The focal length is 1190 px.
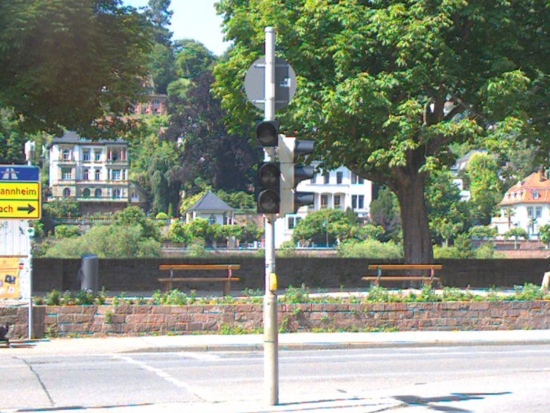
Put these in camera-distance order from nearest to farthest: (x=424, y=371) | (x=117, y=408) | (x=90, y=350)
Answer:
(x=117, y=408) → (x=424, y=371) → (x=90, y=350)

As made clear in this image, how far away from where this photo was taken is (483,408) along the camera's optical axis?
13.7m

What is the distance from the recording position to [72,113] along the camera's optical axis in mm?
28823

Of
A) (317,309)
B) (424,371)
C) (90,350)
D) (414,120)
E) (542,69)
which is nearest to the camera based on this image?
(424,371)

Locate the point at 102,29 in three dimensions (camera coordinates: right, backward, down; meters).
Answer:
(-4.29, -30.02, -4.19)

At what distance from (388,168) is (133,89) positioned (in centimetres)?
828

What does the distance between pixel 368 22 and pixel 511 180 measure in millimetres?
5841

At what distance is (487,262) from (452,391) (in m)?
25.2

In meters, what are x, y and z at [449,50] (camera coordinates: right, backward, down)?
(5.09, -35.19, -4.33)

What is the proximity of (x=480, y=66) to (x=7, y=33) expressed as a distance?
1646 cm

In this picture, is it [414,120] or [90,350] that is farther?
[414,120]

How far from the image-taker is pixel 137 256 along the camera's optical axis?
119 ft

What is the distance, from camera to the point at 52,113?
33.0 m

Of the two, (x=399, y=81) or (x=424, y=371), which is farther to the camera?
(x=399, y=81)

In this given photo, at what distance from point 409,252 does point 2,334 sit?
15224 millimetres

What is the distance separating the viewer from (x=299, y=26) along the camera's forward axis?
111 ft

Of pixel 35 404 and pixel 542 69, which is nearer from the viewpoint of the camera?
pixel 35 404

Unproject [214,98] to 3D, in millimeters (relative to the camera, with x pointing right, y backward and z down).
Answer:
(-1998, -39304, -3375)

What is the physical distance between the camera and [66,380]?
54.5 ft

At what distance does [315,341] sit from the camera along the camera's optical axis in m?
24.7

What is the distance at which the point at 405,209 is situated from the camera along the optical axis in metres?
35.9

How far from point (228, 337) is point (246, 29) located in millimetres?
11369

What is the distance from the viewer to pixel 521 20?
116ft
